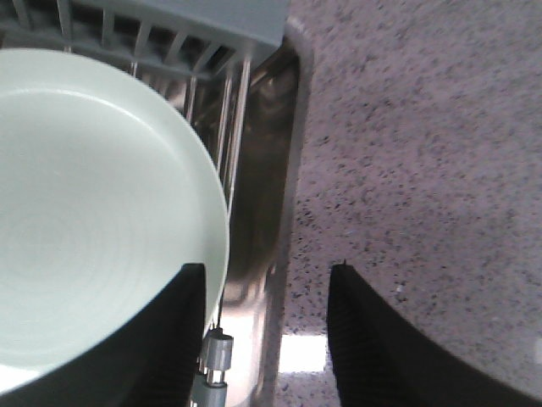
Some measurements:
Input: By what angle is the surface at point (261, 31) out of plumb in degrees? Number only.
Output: 84
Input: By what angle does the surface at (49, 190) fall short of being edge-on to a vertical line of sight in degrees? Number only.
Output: 76
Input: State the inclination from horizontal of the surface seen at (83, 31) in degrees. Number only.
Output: 74
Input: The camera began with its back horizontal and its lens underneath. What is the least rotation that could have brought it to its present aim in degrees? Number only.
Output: 22
